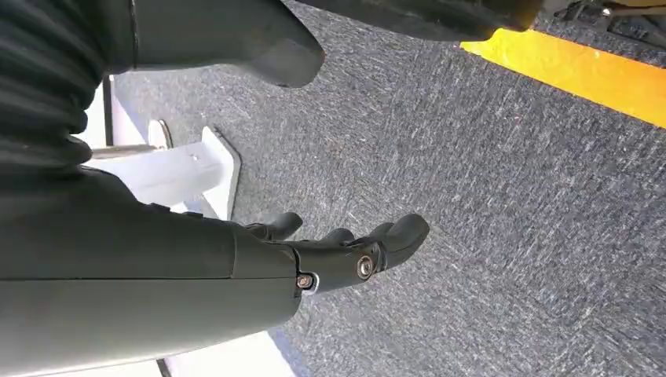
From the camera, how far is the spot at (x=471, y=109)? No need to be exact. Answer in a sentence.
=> The z-distance from the camera to the spot at (x=471, y=109) is 0.77 meters.
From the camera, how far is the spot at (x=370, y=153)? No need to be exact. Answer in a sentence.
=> The z-distance from the camera to the spot at (x=370, y=153) is 1.01 meters.
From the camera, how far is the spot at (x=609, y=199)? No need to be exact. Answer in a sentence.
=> The z-distance from the camera to the spot at (x=609, y=199) is 0.63 meters.
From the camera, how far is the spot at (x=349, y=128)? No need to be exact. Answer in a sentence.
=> The z-distance from the camera to the spot at (x=349, y=128) is 1.04 meters.
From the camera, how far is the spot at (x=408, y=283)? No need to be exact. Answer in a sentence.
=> The z-distance from the camera to the spot at (x=408, y=283) is 1.03 meters.
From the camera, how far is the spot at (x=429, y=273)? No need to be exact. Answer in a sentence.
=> The z-distance from the camera to the spot at (x=429, y=273) is 0.97 meters.
